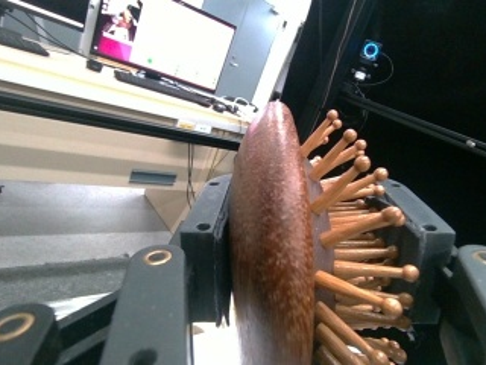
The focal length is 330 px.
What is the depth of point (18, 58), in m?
1.063
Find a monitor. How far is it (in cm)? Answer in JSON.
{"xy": [158, 35], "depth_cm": 150.9}
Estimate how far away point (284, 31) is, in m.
4.924
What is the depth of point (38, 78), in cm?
102.9
